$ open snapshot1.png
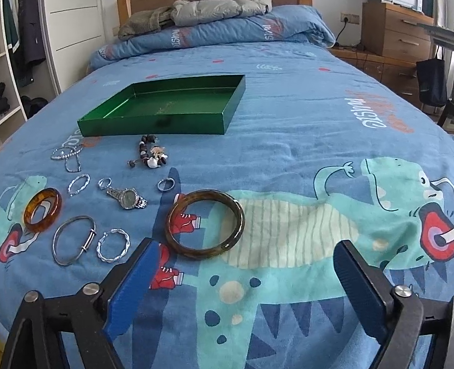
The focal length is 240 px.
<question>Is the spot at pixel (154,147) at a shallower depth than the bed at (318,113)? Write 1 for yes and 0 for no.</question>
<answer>1</answer>
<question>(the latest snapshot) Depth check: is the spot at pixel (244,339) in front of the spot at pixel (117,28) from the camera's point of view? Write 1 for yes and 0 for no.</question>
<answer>1</answer>
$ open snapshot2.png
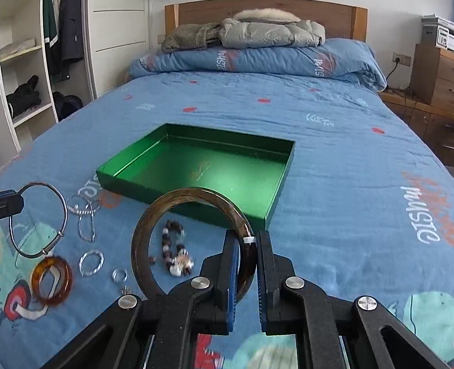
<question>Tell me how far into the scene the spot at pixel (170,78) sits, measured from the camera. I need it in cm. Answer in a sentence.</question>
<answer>The depth at the spot at pixel (170,78) is 114.1 centimetres.</answer>
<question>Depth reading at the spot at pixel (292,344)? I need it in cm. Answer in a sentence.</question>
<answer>Seen from the camera, the spot at pixel (292,344) lies at a depth of 17.6 centimetres.</answer>
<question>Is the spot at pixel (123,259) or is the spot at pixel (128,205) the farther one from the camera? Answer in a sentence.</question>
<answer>When the spot at pixel (123,259) and the spot at pixel (128,205) are compared by camera distance, the farther is the spot at pixel (128,205).</answer>
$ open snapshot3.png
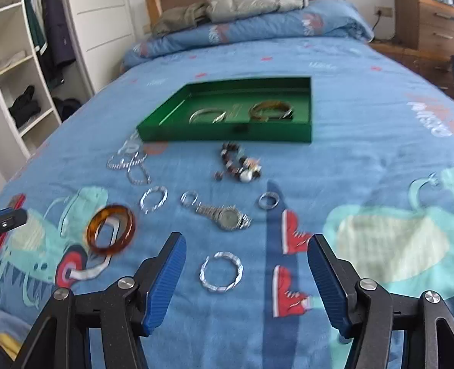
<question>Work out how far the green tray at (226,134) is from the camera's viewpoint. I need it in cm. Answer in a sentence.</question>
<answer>The green tray at (226,134) is at a depth of 34.5 centimetres.</answer>
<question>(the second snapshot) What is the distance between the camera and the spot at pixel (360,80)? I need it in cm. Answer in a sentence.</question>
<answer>In camera coordinates, the spot at pixel (360,80) has a depth of 106.3 centimetres.</answer>
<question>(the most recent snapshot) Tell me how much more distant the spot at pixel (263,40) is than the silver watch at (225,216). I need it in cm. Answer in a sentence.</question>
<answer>The additional distance from the camera to the spot at pixel (263,40), beyond the silver watch at (225,216), is 88.3 centimetres.</answer>
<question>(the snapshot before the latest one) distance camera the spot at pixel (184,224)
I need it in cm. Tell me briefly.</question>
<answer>The depth of the spot at pixel (184,224) is 30.6 centimetres.</answer>
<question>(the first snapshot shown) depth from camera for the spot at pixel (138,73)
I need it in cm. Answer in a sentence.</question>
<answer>The camera sees the spot at pixel (138,73) at a depth of 78.1 centimetres.</answer>
